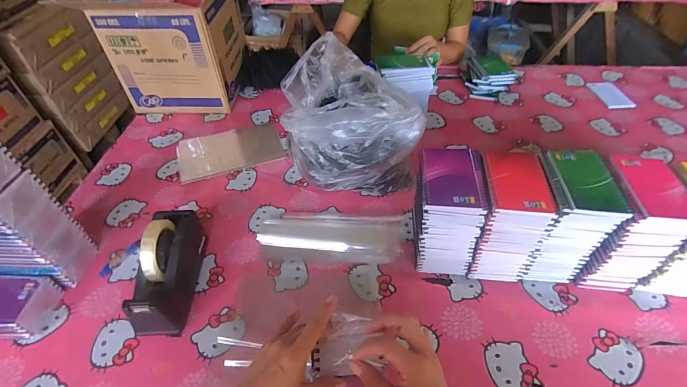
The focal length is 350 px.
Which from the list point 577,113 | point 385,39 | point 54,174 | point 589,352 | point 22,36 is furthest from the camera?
point 54,174

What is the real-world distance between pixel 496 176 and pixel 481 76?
0.649 m

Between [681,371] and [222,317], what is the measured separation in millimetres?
742

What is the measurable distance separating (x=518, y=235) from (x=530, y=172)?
0.098 metres

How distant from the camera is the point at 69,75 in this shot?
2.124 metres

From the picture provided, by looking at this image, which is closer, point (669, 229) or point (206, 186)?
point (669, 229)

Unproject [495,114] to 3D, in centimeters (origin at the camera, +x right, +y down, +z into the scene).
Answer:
(44.5, -23.1, 103.5)

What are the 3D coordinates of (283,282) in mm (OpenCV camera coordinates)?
(-113, 166, 660)

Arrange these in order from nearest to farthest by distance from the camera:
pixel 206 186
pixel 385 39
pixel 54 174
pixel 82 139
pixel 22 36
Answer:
pixel 206 186
pixel 385 39
pixel 22 36
pixel 54 174
pixel 82 139

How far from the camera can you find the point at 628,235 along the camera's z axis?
53.3 centimetres

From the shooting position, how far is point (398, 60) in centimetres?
94.7

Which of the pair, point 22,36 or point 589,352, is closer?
point 589,352

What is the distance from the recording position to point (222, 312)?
622 millimetres

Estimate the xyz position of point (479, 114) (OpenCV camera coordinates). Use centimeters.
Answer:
(40.1, -23.3, 103.9)

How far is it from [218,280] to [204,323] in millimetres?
84

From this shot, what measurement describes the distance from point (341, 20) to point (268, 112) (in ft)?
1.617

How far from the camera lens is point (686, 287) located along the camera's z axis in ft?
2.028

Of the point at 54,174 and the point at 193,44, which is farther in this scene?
the point at 54,174

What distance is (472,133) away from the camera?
0.982m

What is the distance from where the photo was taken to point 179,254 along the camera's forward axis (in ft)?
2.014

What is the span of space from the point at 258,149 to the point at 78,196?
2.070 feet

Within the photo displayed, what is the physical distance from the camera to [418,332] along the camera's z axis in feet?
1.226

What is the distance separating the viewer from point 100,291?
2.150 ft
